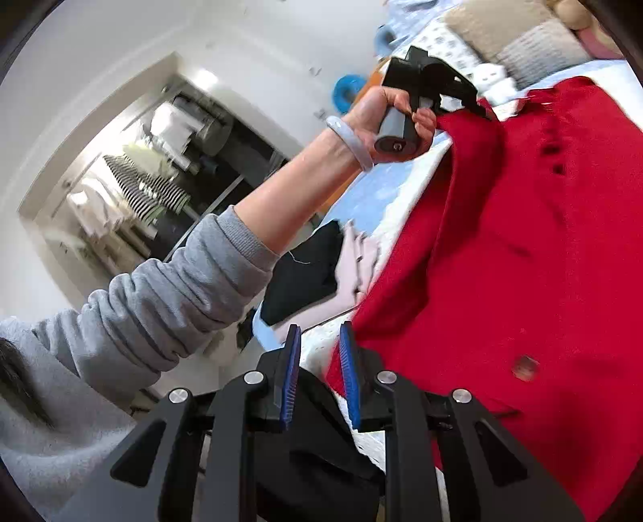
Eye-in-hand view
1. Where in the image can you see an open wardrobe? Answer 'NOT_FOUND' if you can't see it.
(153, 189)
